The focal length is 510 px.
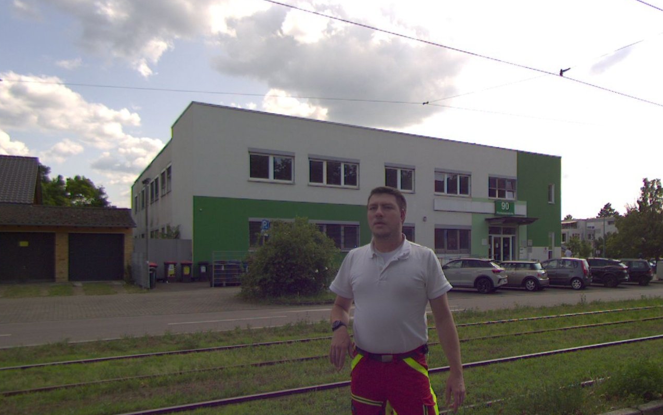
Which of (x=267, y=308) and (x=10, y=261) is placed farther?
(x=10, y=261)

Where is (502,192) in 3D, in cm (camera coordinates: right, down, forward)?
(1319, -114, 3855)

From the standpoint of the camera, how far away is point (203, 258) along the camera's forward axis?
27.6 m

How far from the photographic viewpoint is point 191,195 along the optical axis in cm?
2828

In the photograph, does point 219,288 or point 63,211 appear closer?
point 219,288

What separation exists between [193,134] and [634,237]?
3478cm

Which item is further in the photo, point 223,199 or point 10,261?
point 223,199

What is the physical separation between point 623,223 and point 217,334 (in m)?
42.1

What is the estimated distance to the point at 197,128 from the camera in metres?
28.7

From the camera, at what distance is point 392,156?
34.1 metres

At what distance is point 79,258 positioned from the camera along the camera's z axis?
85.9 feet

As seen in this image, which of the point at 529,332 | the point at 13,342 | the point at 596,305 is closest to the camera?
the point at 529,332

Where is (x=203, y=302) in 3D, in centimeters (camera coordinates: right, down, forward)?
(-409, 297, 1691)

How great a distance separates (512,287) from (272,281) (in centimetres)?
1145

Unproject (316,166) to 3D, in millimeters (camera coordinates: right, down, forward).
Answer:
(-1038, -2817, 37558)

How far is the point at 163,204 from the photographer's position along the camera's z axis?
36.2 meters

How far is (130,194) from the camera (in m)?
55.0

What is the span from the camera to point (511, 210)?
38.7 meters

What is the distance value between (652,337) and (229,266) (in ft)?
64.1

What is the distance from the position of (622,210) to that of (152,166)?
38.3 metres

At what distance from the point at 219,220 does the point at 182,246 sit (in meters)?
2.32

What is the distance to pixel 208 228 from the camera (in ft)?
93.6

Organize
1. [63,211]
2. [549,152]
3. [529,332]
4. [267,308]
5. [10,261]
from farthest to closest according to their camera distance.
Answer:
[549,152] → [63,211] → [10,261] → [267,308] → [529,332]
